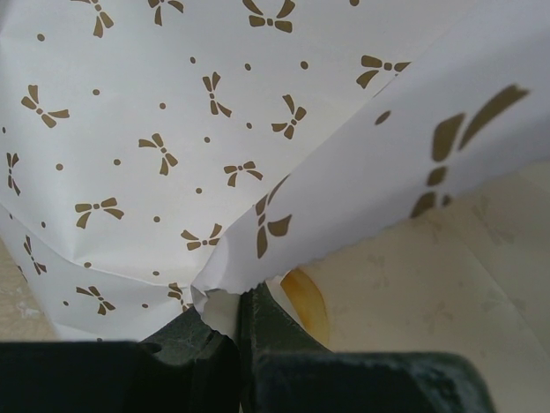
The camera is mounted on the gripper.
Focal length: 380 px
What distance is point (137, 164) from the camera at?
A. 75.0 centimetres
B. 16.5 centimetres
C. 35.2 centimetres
B
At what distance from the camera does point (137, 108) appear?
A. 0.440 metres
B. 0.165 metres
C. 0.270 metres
B
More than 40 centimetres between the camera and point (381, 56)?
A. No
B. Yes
A
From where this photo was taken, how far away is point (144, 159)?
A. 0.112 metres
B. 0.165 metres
B
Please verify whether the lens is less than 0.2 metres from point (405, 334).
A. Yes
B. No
B
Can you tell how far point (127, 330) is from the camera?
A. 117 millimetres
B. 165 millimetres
B
